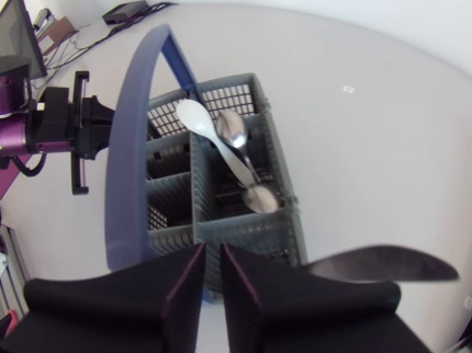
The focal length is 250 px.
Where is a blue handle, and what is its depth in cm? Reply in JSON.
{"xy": [124, 194], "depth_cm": 9.5}
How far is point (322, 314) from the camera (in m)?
0.040
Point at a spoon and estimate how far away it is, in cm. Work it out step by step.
Pixel: (193, 114)
Endpoints: (180, 101), (252, 174)
Span in the image = √((252 - 180)² + (174 - 101)²) = 103 px
Real span ≈ 10.0 cm
Depth = focal length · real span / span in the image = 250 · 10.0 / 103 = 24.3 cm
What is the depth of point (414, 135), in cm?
28.7
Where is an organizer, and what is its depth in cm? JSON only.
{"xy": [200, 213], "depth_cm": 20.0}
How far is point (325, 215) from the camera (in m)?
0.277
